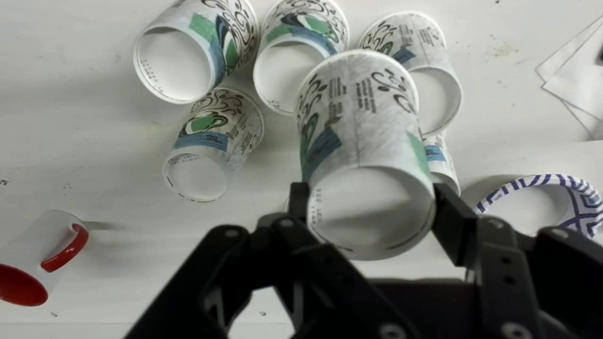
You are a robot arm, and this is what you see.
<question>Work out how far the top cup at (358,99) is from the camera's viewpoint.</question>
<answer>Approximately 180 mm</answer>
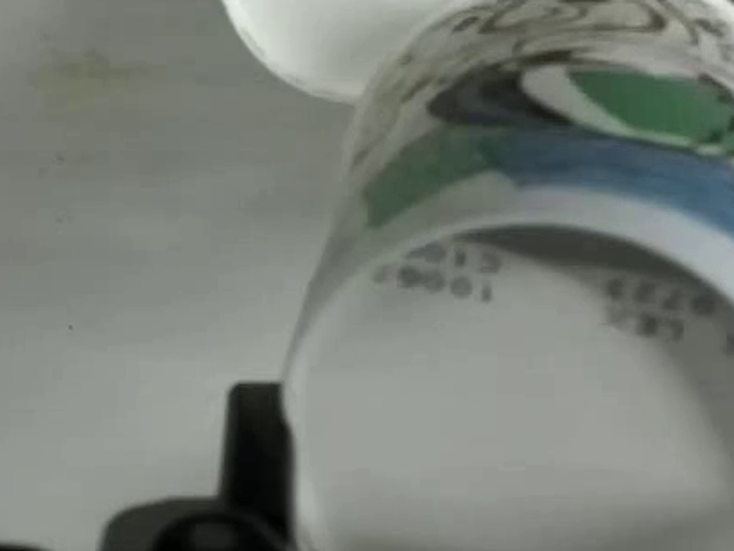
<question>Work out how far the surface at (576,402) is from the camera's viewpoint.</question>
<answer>Approximately 150 mm</answer>
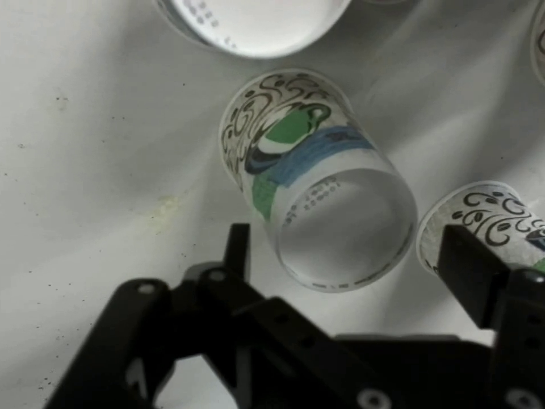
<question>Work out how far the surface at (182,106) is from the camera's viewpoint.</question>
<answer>Approximately 241 mm</answer>
